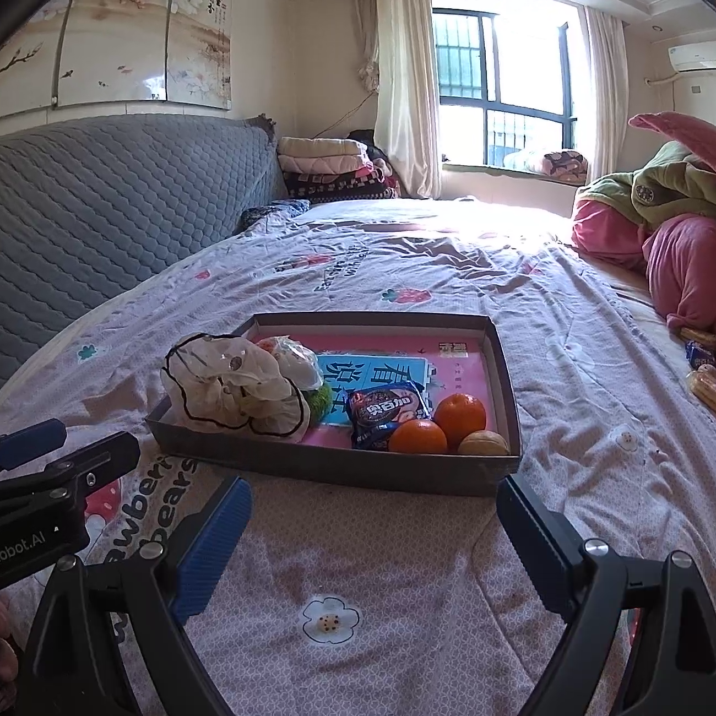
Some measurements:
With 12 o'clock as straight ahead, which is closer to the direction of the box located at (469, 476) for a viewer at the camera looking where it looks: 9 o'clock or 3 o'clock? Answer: 3 o'clock
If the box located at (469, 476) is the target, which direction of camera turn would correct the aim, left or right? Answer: right
